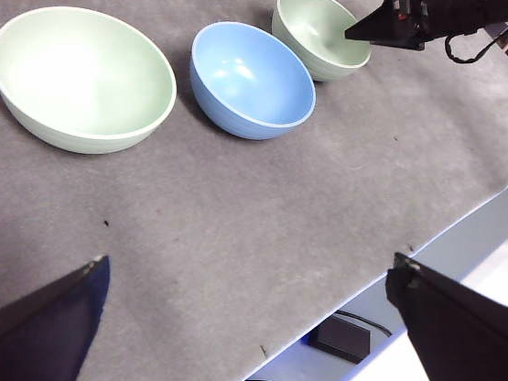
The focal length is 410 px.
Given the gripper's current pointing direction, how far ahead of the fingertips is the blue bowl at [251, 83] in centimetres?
about 37.0 centimetres

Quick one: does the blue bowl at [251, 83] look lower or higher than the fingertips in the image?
higher

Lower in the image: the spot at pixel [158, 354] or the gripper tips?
the spot at pixel [158, 354]

